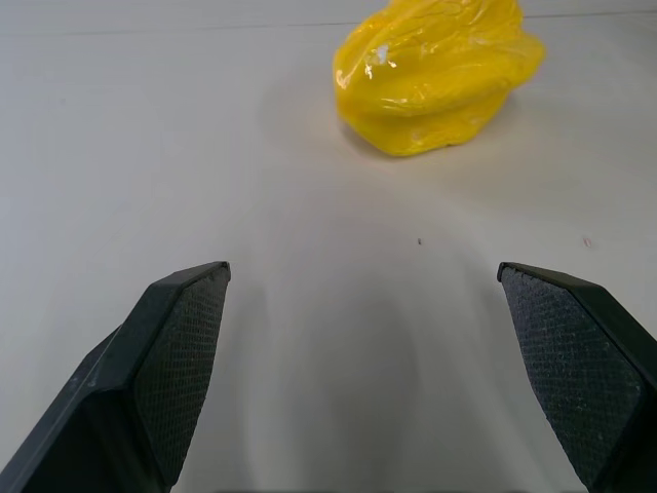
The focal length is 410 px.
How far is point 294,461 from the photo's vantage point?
98 millimetres

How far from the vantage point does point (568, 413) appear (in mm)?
73

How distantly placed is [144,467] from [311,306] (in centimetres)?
6.8

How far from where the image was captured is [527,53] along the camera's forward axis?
0.514ft

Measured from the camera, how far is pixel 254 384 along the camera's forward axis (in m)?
0.109

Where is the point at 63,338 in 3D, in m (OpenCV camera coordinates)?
(-0.076, 0.026, 0.115)

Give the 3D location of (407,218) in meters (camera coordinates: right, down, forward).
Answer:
(0.028, -0.011, 0.148)

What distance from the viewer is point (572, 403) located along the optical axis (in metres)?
0.072

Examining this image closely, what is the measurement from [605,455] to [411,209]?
0.101m

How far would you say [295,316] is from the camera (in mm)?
122

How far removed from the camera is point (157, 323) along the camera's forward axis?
6.7 cm

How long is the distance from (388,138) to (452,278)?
0.213 feet

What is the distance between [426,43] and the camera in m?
0.149

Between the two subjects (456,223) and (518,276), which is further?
(456,223)

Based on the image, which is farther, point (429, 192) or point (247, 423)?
point (429, 192)

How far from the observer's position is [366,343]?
0.117m

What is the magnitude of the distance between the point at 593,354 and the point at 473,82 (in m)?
0.118

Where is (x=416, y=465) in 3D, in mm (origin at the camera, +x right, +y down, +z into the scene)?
(21, 53, 97)

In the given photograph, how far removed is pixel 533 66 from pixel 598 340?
132mm

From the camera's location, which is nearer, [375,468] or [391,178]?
[375,468]

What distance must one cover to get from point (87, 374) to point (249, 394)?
0.177 feet
